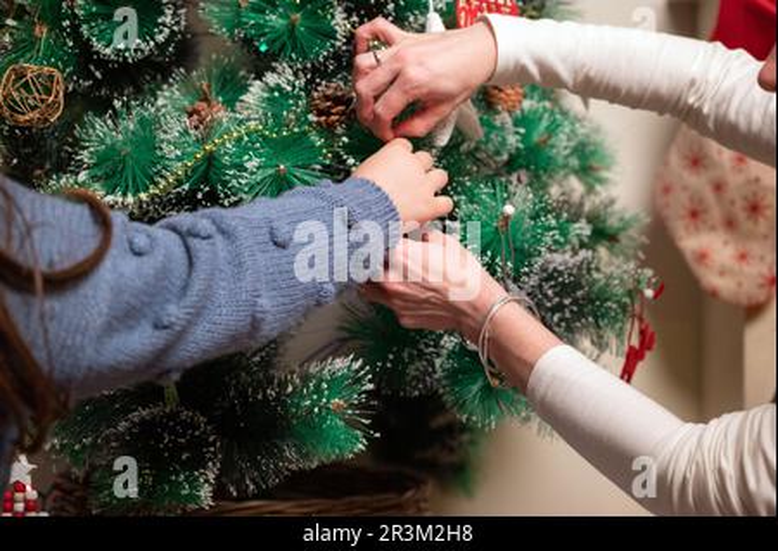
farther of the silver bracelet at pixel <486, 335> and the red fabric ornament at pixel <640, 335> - The red fabric ornament
